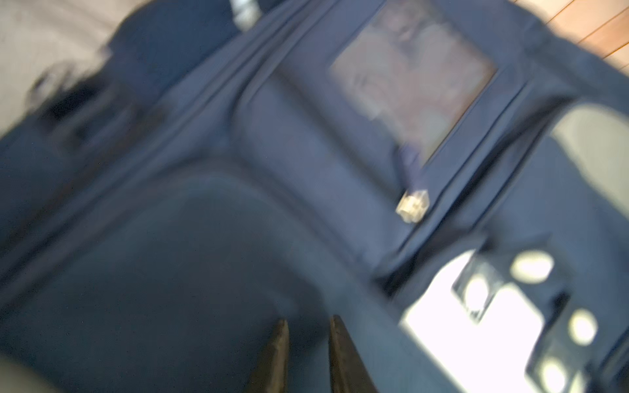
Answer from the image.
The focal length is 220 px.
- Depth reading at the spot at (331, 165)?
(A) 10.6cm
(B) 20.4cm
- A
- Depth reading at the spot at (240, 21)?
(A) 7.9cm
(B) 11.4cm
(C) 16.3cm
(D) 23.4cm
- B
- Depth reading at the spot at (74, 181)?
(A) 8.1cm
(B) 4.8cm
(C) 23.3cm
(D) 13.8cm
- A
